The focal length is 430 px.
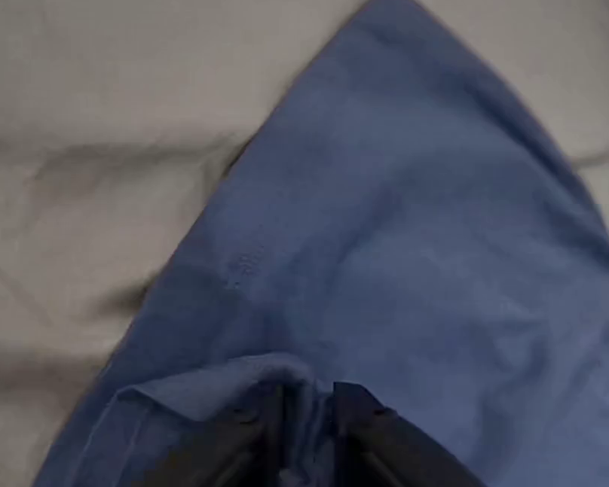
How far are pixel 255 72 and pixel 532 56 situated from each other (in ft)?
0.787

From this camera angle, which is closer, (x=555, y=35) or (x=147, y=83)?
(x=147, y=83)

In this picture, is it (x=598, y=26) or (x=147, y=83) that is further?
(x=598, y=26)

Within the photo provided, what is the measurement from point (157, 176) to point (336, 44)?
0.317ft

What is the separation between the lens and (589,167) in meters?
0.269

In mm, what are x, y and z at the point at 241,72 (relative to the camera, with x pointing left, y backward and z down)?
(23, -143, -61)

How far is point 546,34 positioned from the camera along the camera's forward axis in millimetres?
306

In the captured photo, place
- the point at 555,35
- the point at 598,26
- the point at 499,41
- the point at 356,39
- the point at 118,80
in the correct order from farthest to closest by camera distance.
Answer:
the point at 598,26 > the point at 555,35 > the point at 499,41 > the point at 356,39 > the point at 118,80

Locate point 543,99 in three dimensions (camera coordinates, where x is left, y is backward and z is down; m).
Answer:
(-0.168, -0.258, -0.098)

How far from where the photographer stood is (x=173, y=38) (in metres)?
0.134

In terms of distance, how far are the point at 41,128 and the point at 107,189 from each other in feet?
0.089

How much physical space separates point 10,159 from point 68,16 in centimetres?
5.5

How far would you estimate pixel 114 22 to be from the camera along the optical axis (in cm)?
12.4

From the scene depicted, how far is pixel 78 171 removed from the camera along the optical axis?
0.360 ft

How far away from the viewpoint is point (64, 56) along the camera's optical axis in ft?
0.370

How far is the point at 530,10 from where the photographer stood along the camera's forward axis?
11.97 inches

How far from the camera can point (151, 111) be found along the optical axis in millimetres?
123

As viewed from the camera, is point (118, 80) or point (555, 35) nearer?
point (118, 80)

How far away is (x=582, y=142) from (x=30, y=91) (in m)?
0.339

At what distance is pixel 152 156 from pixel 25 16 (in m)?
0.068

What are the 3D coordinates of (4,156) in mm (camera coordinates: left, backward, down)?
(83, -99, -22)

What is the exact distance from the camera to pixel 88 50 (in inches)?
4.62

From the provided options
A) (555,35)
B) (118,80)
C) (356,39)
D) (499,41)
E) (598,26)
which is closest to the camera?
(118,80)
